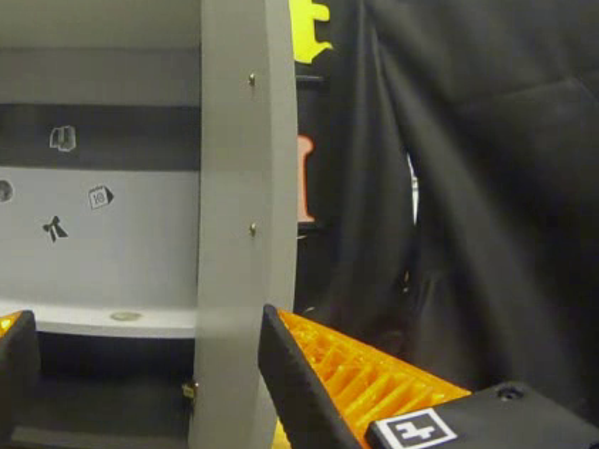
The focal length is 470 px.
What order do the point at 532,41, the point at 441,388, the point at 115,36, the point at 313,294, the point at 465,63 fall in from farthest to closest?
the point at 313,294 → the point at 465,63 → the point at 532,41 → the point at 115,36 → the point at 441,388

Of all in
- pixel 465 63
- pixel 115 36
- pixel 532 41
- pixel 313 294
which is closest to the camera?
pixel 115 36

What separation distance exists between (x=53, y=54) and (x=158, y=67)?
186 mm

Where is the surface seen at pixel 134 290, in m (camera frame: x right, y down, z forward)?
(-0.258, 0.130, 0.704)

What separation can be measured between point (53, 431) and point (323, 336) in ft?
1.651

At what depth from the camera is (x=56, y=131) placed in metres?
0.640

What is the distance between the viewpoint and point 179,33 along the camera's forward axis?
62.5cm

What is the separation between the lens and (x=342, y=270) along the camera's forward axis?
4.544ft

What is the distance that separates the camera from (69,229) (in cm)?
66.0

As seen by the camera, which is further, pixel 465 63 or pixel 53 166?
pixel 465 63

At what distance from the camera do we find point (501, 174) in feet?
3.301

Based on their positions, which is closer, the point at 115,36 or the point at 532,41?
the point at 115,36

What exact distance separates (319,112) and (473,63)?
19.50 inches

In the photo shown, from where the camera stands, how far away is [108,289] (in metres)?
0.690

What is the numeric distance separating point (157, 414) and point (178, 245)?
0.312 m

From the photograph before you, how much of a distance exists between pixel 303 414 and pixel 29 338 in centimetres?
8.9

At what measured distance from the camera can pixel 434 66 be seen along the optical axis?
1.151 meters

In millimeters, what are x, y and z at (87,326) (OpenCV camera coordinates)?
(-206, 129, 427)

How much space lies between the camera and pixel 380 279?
1340 mm

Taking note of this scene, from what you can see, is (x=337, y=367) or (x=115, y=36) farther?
(x=115, y=36)

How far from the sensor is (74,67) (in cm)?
63.9

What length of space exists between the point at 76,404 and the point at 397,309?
975 mm

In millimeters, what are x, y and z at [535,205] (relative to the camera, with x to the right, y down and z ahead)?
(533, -12, 922)
